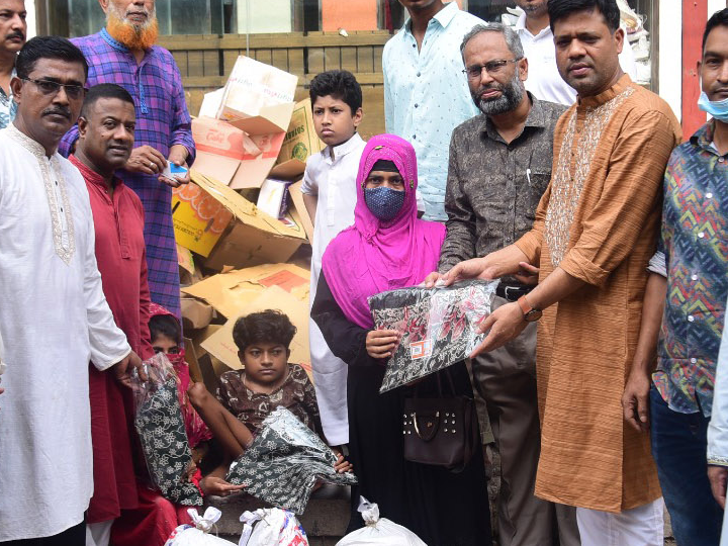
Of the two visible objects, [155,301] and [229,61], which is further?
[229,61]

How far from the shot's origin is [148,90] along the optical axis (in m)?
5.28

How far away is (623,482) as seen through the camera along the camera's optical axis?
352 cm

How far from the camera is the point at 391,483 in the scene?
14.8 ft

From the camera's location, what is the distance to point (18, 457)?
3537 millimetres

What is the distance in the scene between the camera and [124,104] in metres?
4.25

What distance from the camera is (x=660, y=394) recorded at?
10.7 feet

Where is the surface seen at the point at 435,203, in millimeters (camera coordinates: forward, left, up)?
(4987, -325, 314)

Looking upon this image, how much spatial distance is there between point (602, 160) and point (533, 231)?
1.90 ft

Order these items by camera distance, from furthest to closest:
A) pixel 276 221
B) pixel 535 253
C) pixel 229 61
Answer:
1. pixel 229 61
2. pixel 276 221
3. pixel 535 253

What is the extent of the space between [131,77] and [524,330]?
2274mm

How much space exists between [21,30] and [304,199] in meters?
1.54

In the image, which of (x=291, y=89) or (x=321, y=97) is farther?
(x=291, y=89)

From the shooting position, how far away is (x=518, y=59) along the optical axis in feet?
13.9

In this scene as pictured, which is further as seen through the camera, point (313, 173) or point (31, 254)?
point (313, 173)

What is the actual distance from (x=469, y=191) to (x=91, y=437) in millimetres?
1674

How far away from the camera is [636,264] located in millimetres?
3453

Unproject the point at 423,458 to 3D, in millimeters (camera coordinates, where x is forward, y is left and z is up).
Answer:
(4152, -225, -703)

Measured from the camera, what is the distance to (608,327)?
11.5 ft

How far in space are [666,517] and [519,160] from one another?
1.83 meters

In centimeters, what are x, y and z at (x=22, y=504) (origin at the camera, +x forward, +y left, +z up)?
(353, 107, -73)

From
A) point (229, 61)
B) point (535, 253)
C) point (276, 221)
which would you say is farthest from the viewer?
point (229, 61)

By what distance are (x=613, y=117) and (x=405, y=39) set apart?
2043mm
